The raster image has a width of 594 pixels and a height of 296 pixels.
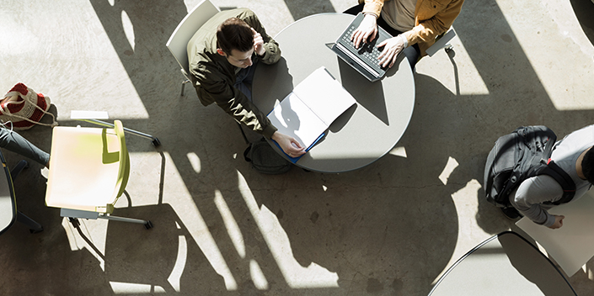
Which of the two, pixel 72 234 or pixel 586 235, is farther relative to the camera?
pixel 72 234

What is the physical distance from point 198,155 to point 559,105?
2.90m

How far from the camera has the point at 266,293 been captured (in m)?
3.25

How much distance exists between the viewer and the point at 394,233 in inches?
129

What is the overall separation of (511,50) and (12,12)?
4.15 m

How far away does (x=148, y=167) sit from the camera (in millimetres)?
3514

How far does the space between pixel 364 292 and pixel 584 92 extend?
2380 mm

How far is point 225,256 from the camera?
3330 millimetres

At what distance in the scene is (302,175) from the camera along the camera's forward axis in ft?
11.3

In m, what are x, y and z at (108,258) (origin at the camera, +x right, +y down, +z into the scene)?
(-1.37, 0.81, 3.38)

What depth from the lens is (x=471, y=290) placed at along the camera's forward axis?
2453 mm

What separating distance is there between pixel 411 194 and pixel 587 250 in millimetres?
1217

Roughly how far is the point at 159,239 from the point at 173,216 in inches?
7.4

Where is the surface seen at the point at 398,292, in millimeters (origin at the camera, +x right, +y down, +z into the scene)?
(753, 1061, 3185)

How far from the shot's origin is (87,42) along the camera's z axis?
12.4 feet

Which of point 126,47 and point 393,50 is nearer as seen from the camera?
point 393,50

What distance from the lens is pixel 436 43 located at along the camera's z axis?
286 cm

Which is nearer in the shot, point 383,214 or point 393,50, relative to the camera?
point 393,50

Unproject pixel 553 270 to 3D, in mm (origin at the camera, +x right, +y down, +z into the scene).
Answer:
(1508, 722, 2467)

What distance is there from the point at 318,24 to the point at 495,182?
60.4 inches

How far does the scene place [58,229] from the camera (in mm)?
3451
